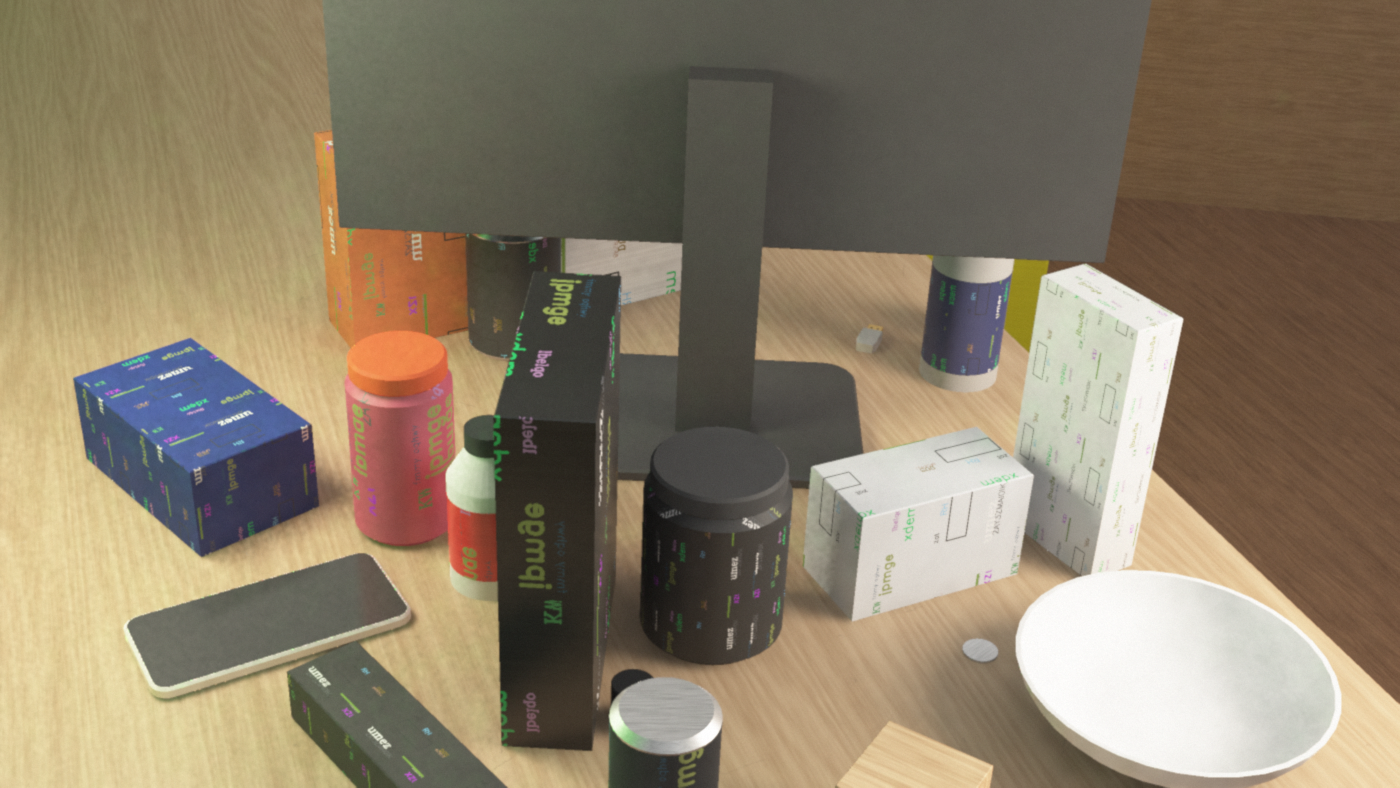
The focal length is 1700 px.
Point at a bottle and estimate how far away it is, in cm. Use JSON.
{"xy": [965, 322], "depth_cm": 129.6}
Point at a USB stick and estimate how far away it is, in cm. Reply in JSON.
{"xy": [869, 339], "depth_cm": 137.6}
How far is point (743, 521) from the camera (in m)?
0.977
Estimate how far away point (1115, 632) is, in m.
1.050
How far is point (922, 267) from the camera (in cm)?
151.6
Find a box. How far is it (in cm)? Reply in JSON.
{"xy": [197, 444], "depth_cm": 109.5}
